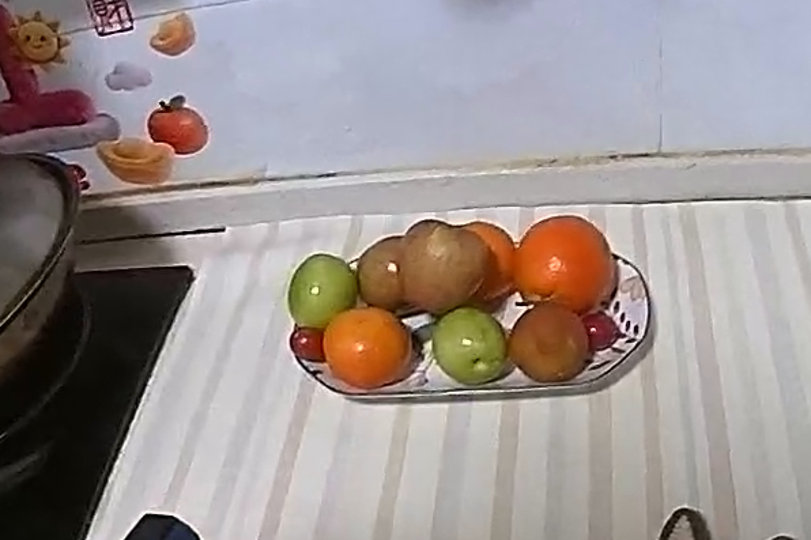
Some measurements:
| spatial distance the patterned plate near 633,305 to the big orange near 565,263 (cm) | 7.1 |
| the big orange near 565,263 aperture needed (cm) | 7.2 |
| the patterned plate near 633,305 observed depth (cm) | 64.6 |
